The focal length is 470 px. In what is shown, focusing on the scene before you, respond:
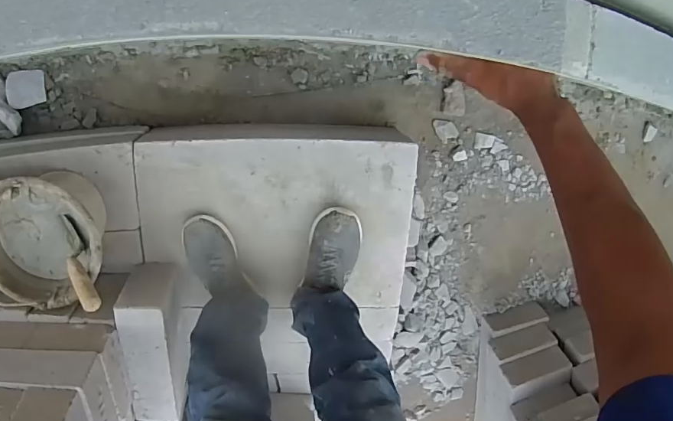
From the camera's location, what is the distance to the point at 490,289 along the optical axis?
1347 mm

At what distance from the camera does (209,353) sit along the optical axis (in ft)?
2.47

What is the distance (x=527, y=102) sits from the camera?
1.333ft

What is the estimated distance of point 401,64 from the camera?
110.4 cm

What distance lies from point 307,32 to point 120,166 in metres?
0.78

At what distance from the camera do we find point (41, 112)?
1.01 meters

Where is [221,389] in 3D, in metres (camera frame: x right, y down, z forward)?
(-0.178, 0.279, 0.683)

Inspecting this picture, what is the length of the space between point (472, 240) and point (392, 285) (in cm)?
32.5

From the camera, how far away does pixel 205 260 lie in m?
0.95

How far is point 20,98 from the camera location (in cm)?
97.8

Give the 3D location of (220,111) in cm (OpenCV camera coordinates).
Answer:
(-27.7, -24.5, 110.7)

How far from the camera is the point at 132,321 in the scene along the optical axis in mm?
804

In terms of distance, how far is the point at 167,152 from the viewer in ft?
2.99

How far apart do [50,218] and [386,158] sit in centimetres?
70.0

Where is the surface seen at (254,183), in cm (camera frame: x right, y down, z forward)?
(-16.9, -5.8, 96.4)
